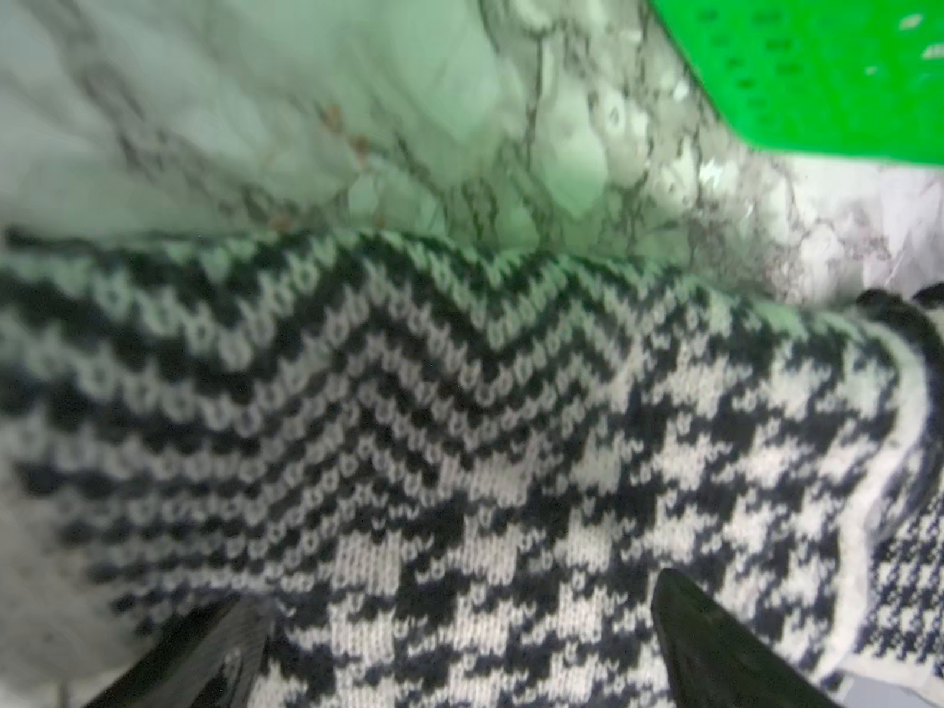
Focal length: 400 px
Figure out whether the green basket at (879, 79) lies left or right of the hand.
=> Right
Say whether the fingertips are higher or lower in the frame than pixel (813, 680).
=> Higher
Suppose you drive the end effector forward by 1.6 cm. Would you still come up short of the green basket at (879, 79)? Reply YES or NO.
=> YES
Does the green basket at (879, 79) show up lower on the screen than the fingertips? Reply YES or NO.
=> NO
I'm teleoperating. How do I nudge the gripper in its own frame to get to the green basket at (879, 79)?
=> Right: 9.4 cm, up: 10.1 cm, forward: 4.1 cm
